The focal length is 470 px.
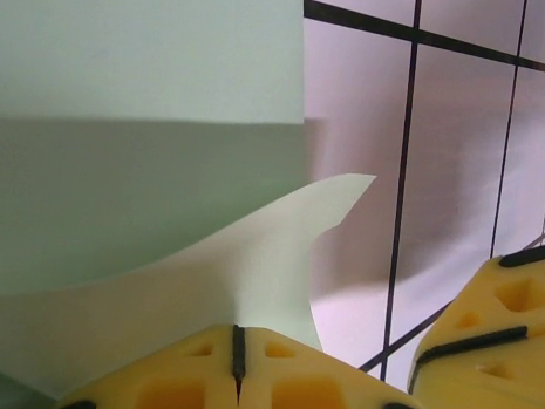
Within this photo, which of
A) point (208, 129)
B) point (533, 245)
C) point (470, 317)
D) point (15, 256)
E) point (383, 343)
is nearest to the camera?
point (15, 256)

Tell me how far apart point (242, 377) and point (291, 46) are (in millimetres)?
64

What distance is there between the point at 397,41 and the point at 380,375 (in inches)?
4.14

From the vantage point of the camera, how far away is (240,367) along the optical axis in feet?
0.24

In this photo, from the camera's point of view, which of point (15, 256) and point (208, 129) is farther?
point (208, 129)

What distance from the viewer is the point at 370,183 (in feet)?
0.43

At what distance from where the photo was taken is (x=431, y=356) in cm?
10.1

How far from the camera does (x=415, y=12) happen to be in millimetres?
132

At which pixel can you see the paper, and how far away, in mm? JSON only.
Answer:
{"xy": [258, 263], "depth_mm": 100}

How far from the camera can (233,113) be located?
0.285 feet

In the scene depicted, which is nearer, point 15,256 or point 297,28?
point 15,256

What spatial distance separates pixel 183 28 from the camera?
75 millimetres

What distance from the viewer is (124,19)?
0.217ft

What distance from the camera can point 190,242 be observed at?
0.08 m

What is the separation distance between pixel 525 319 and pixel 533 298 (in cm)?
1.3

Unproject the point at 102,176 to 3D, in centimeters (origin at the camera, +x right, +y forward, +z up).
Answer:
(-2.6, 6.9, 0.4)

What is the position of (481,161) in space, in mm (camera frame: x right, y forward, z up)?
(85, 196, 18)

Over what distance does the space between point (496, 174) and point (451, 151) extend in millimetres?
56
